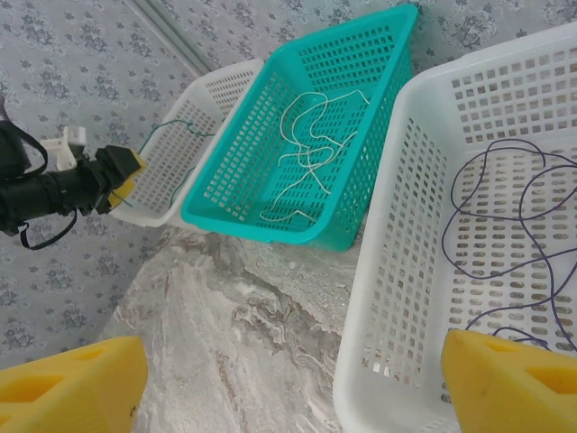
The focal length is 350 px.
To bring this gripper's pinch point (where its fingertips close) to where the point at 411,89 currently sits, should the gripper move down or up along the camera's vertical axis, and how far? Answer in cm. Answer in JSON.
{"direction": "up", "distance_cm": 16.6}

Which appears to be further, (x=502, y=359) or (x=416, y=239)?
(x=416, y=239)

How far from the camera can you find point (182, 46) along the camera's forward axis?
2.451 ft

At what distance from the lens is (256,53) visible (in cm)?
68.9

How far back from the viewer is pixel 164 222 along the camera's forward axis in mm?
515

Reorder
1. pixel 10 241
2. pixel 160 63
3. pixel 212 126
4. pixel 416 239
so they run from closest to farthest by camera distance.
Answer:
1. pixel 416 239
2. pixel 10 241
3. pixel 160 63
4. pixel 212 126

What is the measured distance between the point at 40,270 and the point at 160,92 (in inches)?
16.44

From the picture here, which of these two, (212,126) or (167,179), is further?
(212,126)

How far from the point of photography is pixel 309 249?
0.47 metres

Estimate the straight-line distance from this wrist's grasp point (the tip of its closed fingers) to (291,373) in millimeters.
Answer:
330

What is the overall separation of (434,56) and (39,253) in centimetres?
73.6

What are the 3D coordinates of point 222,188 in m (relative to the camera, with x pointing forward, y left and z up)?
(0.537, 0.103, 0.044)

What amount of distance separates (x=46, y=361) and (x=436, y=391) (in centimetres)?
31.0

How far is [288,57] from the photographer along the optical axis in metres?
0.59

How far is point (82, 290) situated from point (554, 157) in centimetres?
77.4

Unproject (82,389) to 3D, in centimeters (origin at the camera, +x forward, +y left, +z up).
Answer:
(6.8, 4.1, -3.4)

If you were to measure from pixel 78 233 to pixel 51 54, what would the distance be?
1.042 feet

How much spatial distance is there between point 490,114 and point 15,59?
70.2cm

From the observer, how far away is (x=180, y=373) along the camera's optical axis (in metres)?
0.48

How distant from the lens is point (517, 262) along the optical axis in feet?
1.03

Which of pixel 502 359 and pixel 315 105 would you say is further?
pixel 315 105

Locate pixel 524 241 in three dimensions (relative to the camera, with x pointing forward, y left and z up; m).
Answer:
(0.319, -0.215, -0.022)

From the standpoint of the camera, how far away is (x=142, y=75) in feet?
2.35

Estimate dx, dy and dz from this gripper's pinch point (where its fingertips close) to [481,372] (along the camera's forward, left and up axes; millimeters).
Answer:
(-17, -41, 2)

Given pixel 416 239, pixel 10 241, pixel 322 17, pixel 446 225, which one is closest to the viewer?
pixel 416 239

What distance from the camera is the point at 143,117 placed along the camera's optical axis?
0.73 metres

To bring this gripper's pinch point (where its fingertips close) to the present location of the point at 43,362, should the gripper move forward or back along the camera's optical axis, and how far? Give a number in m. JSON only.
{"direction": "back", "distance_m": 0.017}
